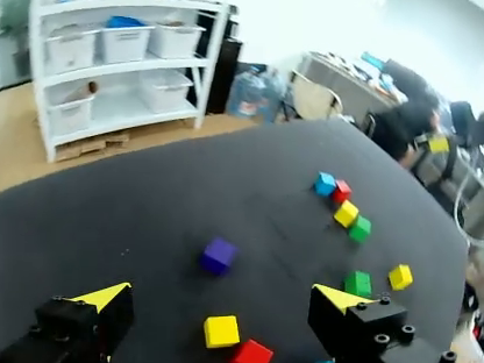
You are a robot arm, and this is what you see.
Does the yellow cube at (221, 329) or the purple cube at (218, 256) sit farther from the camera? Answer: the purple cube
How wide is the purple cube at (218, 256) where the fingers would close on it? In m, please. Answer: 0.035 metres
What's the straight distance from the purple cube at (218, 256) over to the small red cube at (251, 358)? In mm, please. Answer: 126 millimetres
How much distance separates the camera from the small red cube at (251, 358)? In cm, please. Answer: 20.7 centimetres
